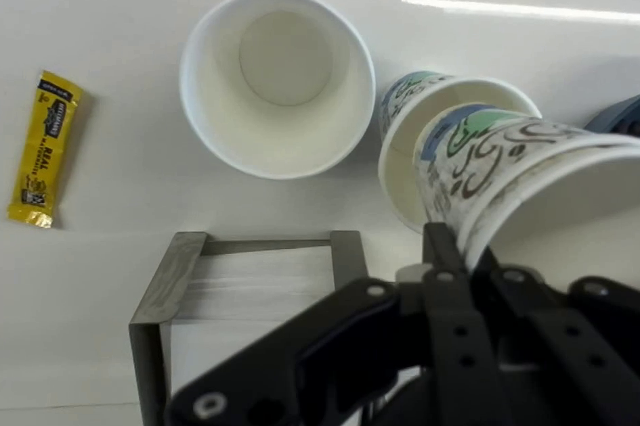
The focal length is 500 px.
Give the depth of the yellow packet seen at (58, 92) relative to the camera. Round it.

32 centimeters

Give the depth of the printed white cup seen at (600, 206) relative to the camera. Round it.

18 centimeters

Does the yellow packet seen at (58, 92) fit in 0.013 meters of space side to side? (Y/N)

N

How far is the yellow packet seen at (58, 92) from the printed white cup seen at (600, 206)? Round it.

32 centimeters

